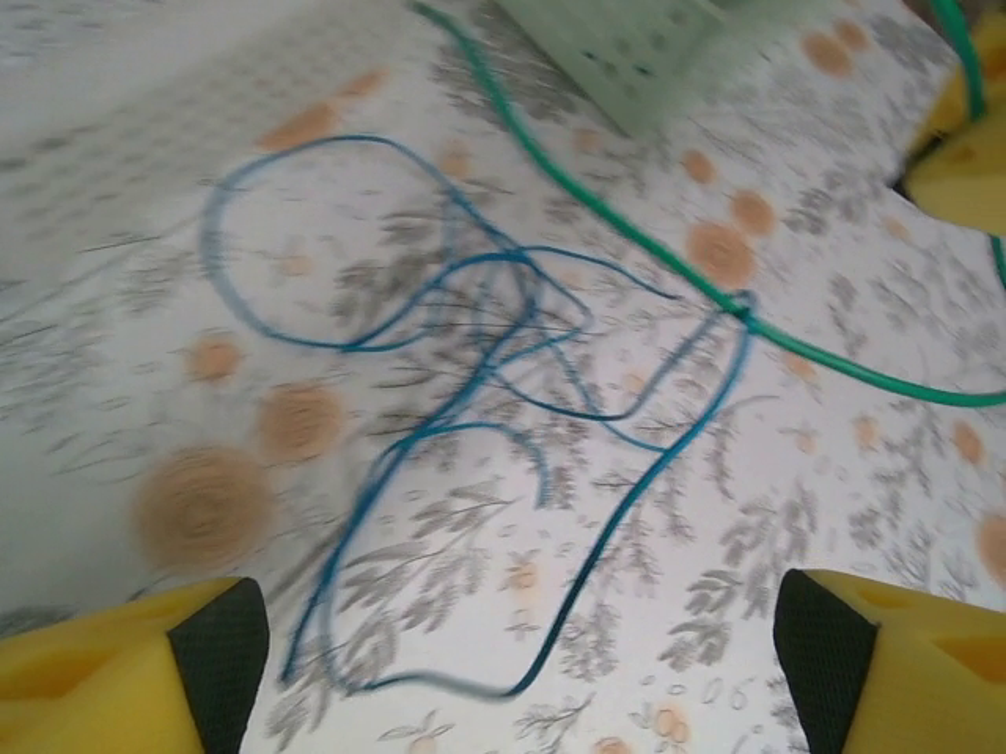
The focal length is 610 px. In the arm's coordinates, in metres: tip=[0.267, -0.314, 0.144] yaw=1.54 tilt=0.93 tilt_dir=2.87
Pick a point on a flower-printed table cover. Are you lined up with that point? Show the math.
Flower-printed table cover: at (183, 446)
Spot straight below the gripper: (404, 637)
Gap right in the image ≈ -0.079 m
Gap up in the image ≈ 0.059 m
Image right, in the arm's axes = (cos(yaw), sin(yaw)) = (cos(1.54), sin(1.54)) = (0.031, 1.000)
Image up, in the arm's axes = (-sin(yaw), cos(yaw)) = (-1.000, 0.031)
Move = gap right × image right + gap up × image up = -0.079 × (0.031, 1.000) + 0.059 × (-1.000, 0.031) = (-0.061, -0.077) m
New position = tip + move = (0.267, -0.314) + (-0.061, -0.077) = (0.206, -0.391) m
Length of the move = √((-0.061)² + (-0.077)²) = 0.098 m
Lined up (within 0.02 m)? 0.098 ≥ 0.02, so no
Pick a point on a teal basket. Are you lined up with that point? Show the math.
Teal basket: at (645, 58)
Spot straight below the gripper: (404, 637)
Gap right in the image ≈ 0.087 m
Gap up in the image ≈ 0.248 m
Image right, in the arm's axes = (cos(yaw), sin(yaw)) = (cos(1.54), sin(1.54)) = (0.031, 1.000)
Image up, in the arm's axes = (-sin(yaw), cos(yaw)) = (-1.000, 0.031)
Move = gap right × image right + gap up × image up = 0.087 × (0.031, 1.000) + 0.248 × (-1.000, 0.031) = (-0.245, 0.095) m
New position = tip + move = (0.267, -0.314) + (-0.245, 0.095) = (0.022, -0.219) m
Length of the move = √((-0.245)² + 0.095²) = 0.263 m
Lined up (within 0.02 m)? 0.263 ≥ 0.02, so no
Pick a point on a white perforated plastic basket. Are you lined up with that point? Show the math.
White perforated plastic basket: at (123, 106)
Spot straight below the gripper: (404, 637)
Gap right in the image ≈ -0.124 m
Gap up in the image ≈ 0.187 m
Image right, in the arm's axes = (cos(yaw), sin(yaw)) = (cos(1.54), sin(1.54)) = (0.031, 1.000)
Image up, in the arm's axes = (-sin(yaw), cos(yaw)) = (-1.000, 0.031)
Move = gap right × image right + gap up × image up = -0.124 × (0.031, 1.000) + 0.187 × (-1.000, 0.031) = (-0.191, -0.118) m
New position = tip + move = (0.267, -0.314) + (-0.191, -0.118) = (0.076, -0.432) m
Length of the move = √((-0.191)² + (-0.118)²) = 0.225 m
Lined up (within 0.02 m)? 0.225 ≥ 0.02, so no
